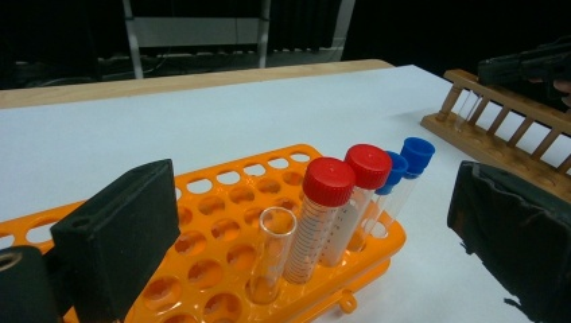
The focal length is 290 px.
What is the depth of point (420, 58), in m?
1.21
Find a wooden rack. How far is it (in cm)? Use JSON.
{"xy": [494, 151], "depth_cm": 38.1}
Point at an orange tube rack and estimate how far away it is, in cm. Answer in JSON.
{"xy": [193, 292], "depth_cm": 15.0}
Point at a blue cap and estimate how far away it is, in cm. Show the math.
Location: (416, 151)
Edges: (410, 172), (421, 139)
Size in the image = √((421 − 410)² + (172 − 139)²) = 35 px
True size ≈ 1.9 cm
Distance = focal length × true size ÷ size in the image = 290 × 1.9 ÷ 35 = 15.7 cm
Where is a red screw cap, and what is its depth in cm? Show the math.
Location: (330, 174)
Edges: (306, 174), (352, 189)
Size in the image = √((352 − 306)² + (189 − 174)²) = 48 px
True size ≈ 1.9 cm
Distance = focal length × true size ÷ size in the image = 290 × 1.9 ÷ 48 = 11.5 cm
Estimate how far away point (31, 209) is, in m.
0.23
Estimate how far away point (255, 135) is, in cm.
35.8
